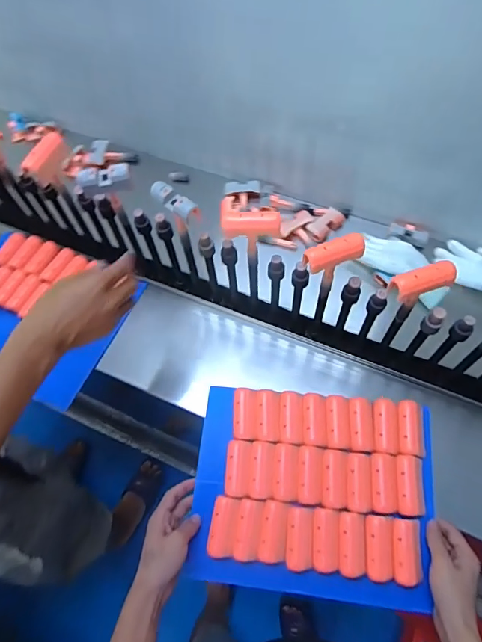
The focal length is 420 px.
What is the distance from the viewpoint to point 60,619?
3.484 ft

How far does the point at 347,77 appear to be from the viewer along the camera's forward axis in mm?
742

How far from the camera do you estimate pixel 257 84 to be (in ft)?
2.646

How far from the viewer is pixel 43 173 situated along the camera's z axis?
663 mm

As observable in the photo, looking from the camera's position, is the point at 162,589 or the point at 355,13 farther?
the point at 355,13

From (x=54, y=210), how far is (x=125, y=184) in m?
0.251

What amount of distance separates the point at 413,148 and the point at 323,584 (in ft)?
2.427

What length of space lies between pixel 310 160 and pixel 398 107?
0.182m

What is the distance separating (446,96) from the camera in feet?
2.317

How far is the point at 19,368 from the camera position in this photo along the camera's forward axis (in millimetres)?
470

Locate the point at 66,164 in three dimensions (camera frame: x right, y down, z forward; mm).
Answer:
(-393, -354, 958)

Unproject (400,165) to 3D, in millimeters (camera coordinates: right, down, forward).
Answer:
(310, -301, 808)

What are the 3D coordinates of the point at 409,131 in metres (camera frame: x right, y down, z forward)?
(0.310, -0.349, 0.767)

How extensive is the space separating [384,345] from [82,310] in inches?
18.20

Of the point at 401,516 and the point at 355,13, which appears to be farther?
the point at 355,13

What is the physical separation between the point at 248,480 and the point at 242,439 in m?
0.057

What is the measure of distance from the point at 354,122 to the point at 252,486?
26.19 inches

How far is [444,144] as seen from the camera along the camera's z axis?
2.467 feet

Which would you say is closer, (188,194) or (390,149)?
(390,149)

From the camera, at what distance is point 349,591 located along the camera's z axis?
0.567 metres

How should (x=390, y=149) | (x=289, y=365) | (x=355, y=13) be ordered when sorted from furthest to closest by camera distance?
(x=289, y=365) → (x=390, y=149) → (x=355, y=13)

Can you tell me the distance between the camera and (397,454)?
600 millimetres

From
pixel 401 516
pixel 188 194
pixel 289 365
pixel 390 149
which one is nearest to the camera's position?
pixel 401 516
